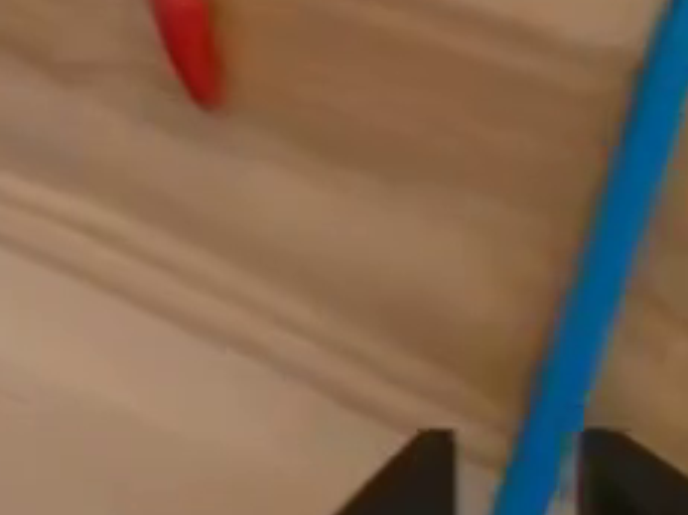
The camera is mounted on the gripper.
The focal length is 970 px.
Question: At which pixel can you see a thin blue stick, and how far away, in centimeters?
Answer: (612,239), 14.0cm

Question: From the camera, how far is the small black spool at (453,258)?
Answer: I can't answer that: there isn't a small black spool in the photo.

